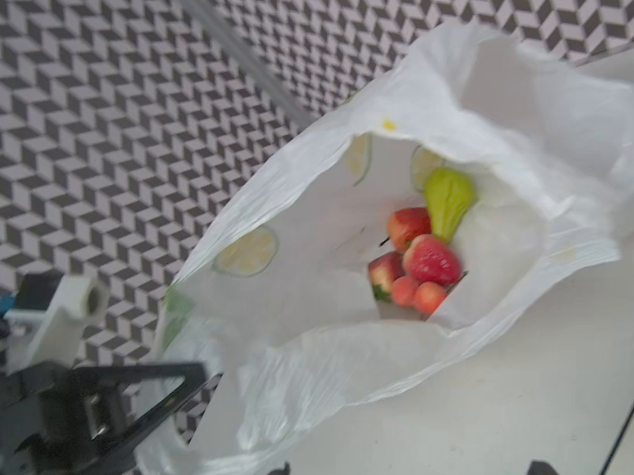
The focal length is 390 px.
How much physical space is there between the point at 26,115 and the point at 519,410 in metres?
0.756

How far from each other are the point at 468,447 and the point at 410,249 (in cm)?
19.6

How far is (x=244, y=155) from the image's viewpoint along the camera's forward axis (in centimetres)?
88.1

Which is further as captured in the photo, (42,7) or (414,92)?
(42,7)

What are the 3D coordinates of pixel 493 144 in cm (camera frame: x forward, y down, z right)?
(16.5, -3.8, 7.9)

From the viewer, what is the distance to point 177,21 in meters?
0.791

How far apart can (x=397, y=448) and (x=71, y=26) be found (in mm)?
758

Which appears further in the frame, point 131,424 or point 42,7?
point 42,7

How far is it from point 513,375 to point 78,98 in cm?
73.9

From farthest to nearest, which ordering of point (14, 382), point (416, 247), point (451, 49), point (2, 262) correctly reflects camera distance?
point (2, 262) > point (416, 247) > point (14, 382) > point (451, 49)

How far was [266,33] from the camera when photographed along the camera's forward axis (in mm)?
738

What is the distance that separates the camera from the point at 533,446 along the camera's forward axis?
0.280 metres

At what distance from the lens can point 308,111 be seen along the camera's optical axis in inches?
33.33

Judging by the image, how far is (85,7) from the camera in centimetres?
69.9

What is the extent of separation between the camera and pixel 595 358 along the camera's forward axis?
0.920ft

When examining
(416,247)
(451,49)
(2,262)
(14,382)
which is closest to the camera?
(451,49)

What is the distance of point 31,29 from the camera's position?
656mm

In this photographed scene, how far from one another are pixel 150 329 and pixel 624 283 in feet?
2.389

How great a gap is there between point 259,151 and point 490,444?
74.1 centimetres

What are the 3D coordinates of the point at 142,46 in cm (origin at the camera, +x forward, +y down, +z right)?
(75.2, -31.7, -30.3)

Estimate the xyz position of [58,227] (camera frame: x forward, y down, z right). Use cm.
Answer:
(66.7, -1.2, -39.9)

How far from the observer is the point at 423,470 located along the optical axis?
1.086ft

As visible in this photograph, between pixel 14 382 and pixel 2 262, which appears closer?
pixel 14 382
